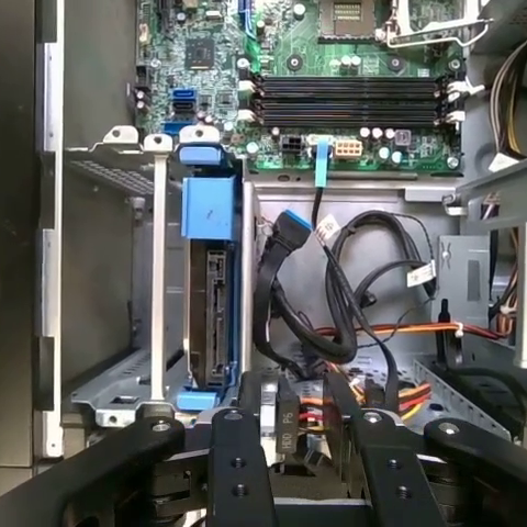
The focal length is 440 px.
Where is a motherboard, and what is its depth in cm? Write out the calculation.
Pixel: (290, 76)
Edges: (134, 87), (447, 87)
Span in pixels = 447 - 134 = 313 px
Real span ~ 22.9 cm
Distance = focal length * real span / span in pixels = 440 * 22.9 / 313 = 32.2 cm
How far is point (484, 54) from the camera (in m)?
0.326
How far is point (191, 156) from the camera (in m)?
0.182
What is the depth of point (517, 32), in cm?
29.7
